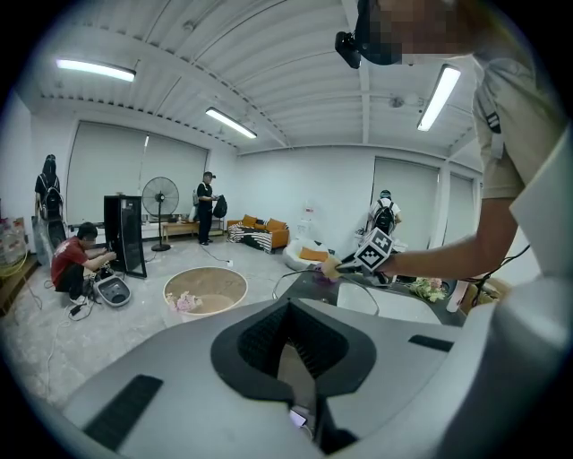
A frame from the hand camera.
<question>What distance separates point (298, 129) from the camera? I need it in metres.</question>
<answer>about 2.624 metres</answer>
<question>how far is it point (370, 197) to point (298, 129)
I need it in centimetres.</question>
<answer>about 219.8 centimetres</answer>
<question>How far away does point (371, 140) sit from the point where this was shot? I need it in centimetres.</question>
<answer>about 227.5 centimetres</answer>
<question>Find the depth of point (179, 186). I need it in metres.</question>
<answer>about 3.022 metres</answer>
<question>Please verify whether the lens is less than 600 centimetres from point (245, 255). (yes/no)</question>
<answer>yes</answer>
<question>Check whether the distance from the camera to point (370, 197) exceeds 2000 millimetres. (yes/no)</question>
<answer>yes</answer>
